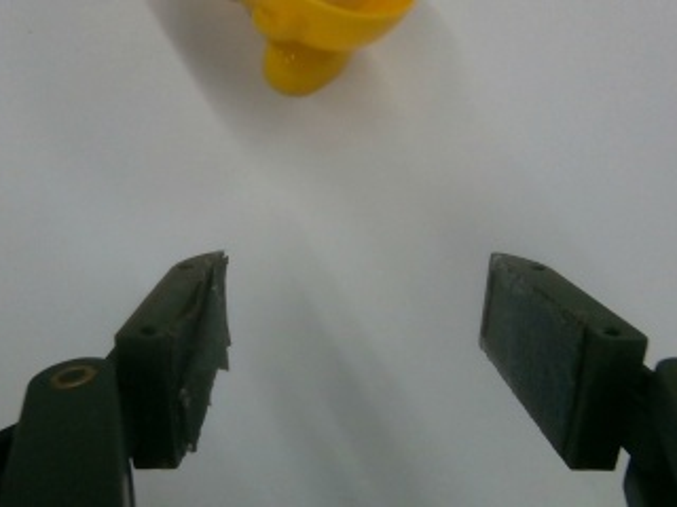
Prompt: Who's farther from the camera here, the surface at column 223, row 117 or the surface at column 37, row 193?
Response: the surface at column 223, row 117

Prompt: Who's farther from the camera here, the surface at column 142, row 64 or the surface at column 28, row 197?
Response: the surface at column 142, row 64

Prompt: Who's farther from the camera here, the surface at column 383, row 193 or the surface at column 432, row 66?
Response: the surface at column 432, row 66

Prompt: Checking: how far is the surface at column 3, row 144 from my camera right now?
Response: 0.159 meters

